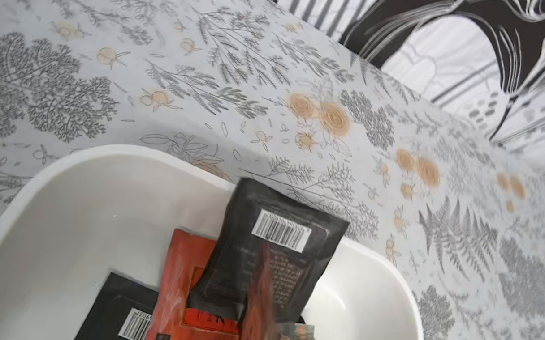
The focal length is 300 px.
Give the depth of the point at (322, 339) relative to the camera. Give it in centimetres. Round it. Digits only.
23
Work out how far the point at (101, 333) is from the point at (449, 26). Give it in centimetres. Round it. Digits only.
44
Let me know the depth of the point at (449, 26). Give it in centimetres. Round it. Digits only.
37
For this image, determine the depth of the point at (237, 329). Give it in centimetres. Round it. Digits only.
18
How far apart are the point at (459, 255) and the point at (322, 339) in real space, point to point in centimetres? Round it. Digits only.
22
